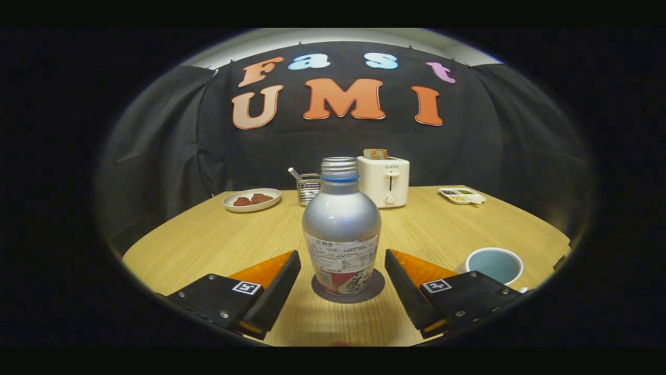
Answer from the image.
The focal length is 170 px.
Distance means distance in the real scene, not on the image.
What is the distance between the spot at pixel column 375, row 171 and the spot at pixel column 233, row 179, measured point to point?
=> 716 mm
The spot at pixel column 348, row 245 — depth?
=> 127 mm
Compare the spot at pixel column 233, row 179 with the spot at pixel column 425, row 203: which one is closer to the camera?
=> the spot at pixel column 425, row 203
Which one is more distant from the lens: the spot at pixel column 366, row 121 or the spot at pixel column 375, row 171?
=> the spot at pixel column 366, row 121
